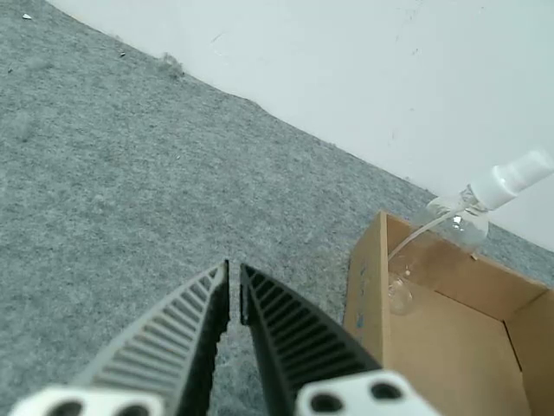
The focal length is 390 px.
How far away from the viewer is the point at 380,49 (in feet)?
1.48

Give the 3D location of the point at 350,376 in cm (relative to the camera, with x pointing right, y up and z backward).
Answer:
(1.8, -3.7, -8.7)

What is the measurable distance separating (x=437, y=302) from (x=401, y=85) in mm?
258

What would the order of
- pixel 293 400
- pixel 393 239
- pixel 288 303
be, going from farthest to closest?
pixel 393 239 → pixel 288 303 → pixel 293 400

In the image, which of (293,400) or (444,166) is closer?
(293,400)

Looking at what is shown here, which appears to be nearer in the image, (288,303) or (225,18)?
(288,303)

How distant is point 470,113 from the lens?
0.48m

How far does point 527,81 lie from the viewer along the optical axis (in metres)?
0.44

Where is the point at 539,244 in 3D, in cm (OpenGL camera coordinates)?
(38.3, -5.3, -55.6)

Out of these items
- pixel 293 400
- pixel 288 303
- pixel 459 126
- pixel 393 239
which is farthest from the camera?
pixel 459 126

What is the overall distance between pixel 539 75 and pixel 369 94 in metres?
0.18

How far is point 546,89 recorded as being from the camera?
436 millimetres

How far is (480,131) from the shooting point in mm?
487

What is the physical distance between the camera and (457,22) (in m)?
0.41

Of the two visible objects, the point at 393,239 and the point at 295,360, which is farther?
the point at 393,239

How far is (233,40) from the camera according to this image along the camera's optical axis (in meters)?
0.48

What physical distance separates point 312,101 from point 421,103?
0.13 meters

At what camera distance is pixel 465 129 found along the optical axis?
19.35 inches

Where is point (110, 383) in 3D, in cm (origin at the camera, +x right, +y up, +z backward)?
(-3.4, -3.7, -8.3)

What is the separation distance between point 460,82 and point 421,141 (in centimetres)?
8.6

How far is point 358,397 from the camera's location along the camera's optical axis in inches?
3.00

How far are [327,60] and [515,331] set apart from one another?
0.35m
